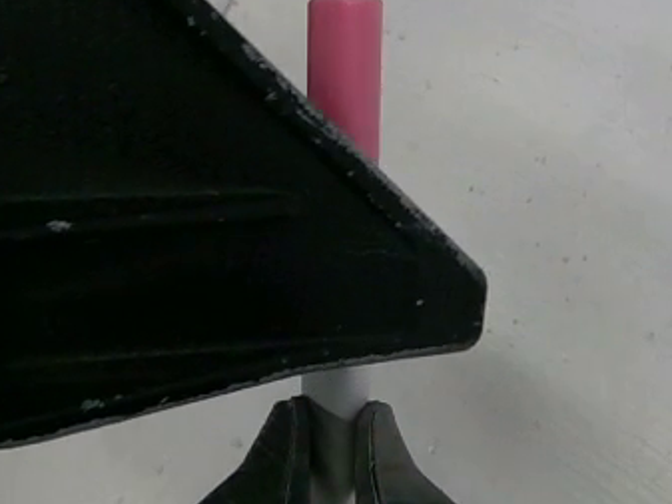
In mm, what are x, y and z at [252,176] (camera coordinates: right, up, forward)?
(-11, 9, 100)

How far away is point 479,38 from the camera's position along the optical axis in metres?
0.350

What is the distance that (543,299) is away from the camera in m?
0.297

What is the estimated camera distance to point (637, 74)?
0.321 metres

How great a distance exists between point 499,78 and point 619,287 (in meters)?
0.106

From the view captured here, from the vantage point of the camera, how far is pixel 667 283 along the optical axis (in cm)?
28.5

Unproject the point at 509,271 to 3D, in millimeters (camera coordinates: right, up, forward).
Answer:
(67, -8, 305)

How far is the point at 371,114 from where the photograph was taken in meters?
0.128

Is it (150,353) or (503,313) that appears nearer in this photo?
(150,353)

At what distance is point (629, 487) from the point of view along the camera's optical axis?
0.861 ft

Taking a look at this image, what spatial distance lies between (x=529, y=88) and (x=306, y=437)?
24.8 centimetres

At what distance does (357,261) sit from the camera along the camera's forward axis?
0.352 ft

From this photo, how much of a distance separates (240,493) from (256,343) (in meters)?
0.020

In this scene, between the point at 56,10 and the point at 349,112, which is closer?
the point at 56,10

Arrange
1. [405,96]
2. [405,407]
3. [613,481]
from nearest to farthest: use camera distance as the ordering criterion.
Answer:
[613,481]
[405,407]
[405,96]

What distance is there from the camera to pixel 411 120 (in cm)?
34.5

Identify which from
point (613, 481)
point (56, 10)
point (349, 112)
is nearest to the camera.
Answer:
point (56, 10)

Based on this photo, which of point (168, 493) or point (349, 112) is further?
point (168, 493)

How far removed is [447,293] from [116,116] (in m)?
0.051

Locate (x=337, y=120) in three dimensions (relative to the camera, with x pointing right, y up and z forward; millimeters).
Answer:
(0, 21, 127)

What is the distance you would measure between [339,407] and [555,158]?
213mm

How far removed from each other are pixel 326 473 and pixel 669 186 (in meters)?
0.219

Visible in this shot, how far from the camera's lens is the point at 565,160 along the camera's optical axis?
0.316 m
